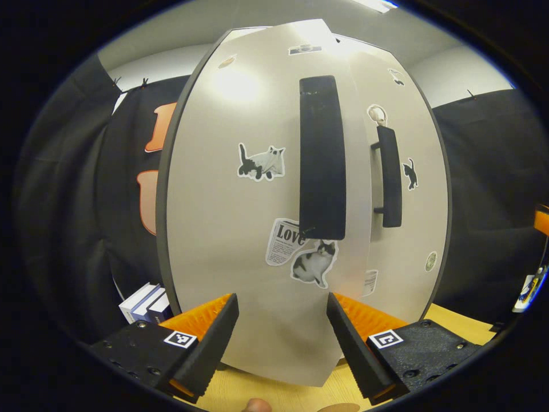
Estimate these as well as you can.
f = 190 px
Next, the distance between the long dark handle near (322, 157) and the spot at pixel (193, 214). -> roughly 112 millimeters
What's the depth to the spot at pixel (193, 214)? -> roughly 139 millimeters
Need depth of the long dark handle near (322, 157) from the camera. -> roughly 124 millimeters
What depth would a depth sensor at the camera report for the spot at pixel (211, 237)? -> roughly 139 millimeters
